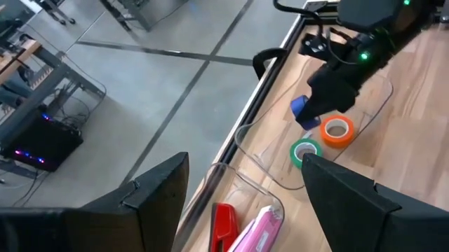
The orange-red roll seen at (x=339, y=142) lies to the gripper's right.
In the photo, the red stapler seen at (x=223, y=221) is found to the left of the gripper.
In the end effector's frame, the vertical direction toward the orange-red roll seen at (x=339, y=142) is down.
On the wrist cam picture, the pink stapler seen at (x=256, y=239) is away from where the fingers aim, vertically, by 23.1 cm down.
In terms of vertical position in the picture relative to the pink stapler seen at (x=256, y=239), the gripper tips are further up.
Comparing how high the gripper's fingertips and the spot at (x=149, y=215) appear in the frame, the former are higher.
